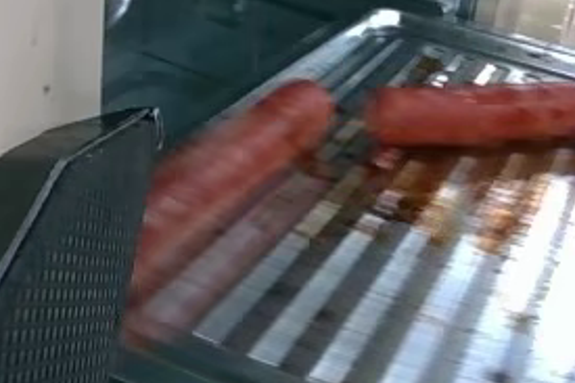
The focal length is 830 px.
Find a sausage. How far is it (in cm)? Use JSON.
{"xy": [559, 109], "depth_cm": 30.6}
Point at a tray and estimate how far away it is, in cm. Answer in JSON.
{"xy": [425, 323], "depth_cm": 21.2}
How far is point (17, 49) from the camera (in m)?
0.112
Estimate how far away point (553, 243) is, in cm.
25.1
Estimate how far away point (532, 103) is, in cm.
30.4
